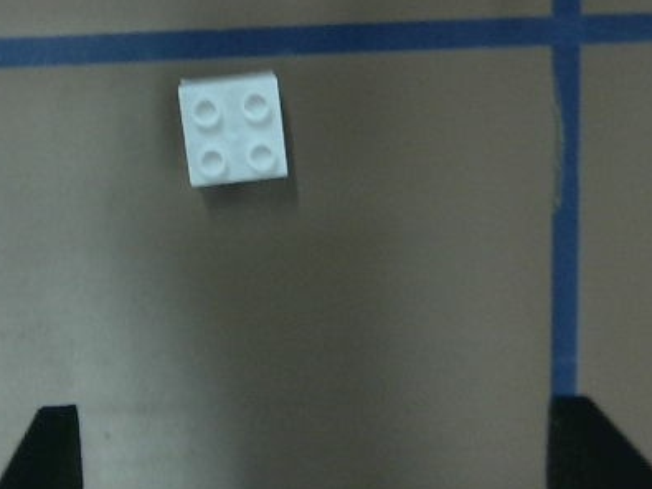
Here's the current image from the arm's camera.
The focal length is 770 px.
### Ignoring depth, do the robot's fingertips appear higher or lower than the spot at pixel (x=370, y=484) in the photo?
higher

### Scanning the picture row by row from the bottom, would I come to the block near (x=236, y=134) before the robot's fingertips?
no

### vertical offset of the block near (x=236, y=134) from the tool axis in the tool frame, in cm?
up by 5.1 centimeters

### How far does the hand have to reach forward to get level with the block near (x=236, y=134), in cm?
8.9 centimeters

